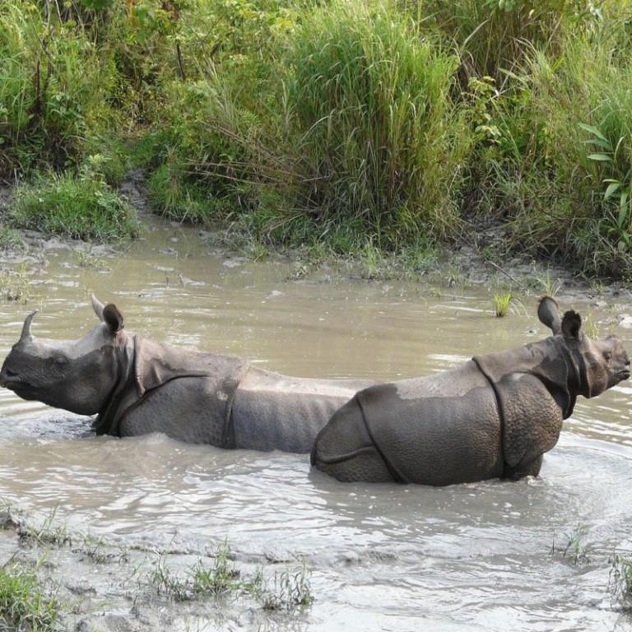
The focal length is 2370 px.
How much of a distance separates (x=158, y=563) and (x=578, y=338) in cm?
289

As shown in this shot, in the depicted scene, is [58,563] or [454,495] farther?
[454,495]

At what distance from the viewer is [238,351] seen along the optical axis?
15367 mm

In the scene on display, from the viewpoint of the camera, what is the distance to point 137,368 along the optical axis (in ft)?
38.2

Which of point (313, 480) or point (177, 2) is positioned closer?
point (313, 480)

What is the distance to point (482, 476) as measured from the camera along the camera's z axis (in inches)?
412

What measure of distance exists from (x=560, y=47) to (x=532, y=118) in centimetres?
99

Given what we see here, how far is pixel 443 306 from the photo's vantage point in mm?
18469

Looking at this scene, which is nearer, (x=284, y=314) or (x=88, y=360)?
(x=88, y=360)

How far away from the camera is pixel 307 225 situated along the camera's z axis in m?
21.6

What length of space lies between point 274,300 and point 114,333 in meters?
6.79

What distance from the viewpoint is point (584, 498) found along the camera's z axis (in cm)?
1063

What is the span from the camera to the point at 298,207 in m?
21.8

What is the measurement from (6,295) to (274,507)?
8000mm

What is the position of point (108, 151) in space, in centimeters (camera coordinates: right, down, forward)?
(-214, -170, 2441)

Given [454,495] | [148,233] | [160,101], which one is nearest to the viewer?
[454,495]

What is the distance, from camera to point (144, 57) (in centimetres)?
2656

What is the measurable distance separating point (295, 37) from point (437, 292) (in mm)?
3867

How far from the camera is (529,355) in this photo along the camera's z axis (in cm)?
1053

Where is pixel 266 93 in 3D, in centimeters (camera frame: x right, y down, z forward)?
(-48, -214, 2277)

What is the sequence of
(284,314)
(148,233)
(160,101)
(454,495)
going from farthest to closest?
(160,101) > (148,233) > (284,314) > (454,495)

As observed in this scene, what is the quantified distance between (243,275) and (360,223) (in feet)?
4.43

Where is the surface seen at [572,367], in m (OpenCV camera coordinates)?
(1.13, 0.23, 10.49)
